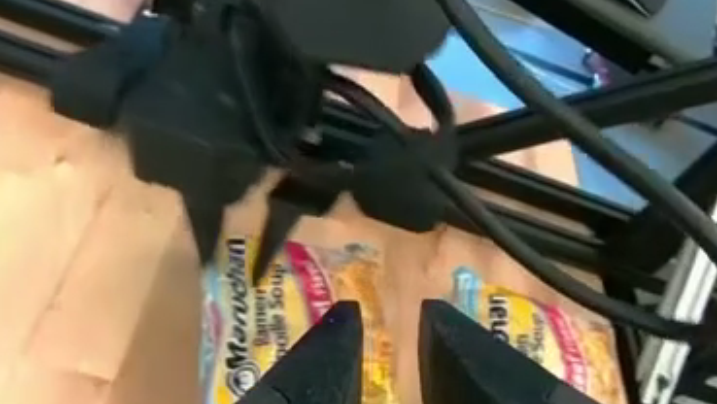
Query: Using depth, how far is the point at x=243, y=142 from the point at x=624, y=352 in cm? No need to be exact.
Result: 37
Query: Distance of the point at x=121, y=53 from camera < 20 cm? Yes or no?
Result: no
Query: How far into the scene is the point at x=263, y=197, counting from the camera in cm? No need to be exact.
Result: 43
